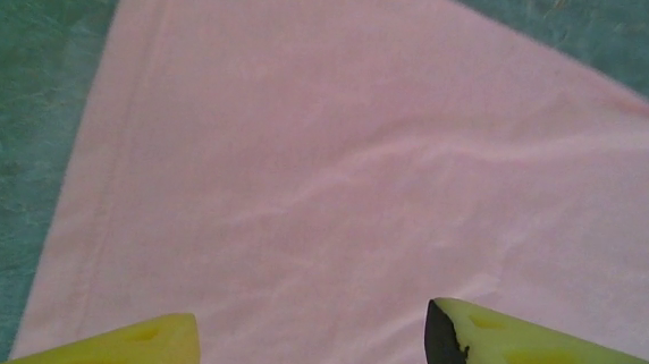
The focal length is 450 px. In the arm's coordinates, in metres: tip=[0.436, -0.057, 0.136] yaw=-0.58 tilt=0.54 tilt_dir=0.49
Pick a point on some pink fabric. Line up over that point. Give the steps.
Pink fabric: pixel (319, 150)
Spot straight below the gripper: (243, 236)
Error right in the picture: about 0.037 m
Error up in the picture: about 0.040 m
Picture right, in the arm's axes = (cos(yaw), sin(yaw)) = (cos(-0.58), sin(-0.58)) = (0.836, -0.548)
Picture up, in the arm's axes = (-sin(yaw), cos(yaw)) = (0.548, 0.836)
Move = error right * picture right + error up * picture up = 0.037 * (0.836, -0.548) + 0.040 * (0.548, 0.836) = (0.053, 0.013) m
New position = tip + move = (0.436, -0.057) + (0.053, 0.013) = (0.489, -0.044) m
Length of the move = sqrt(0.053^2 + 0.013^2) = 0.055 m
Lined up already (within 0.02 m)? 0.055 >= 0.02, so no
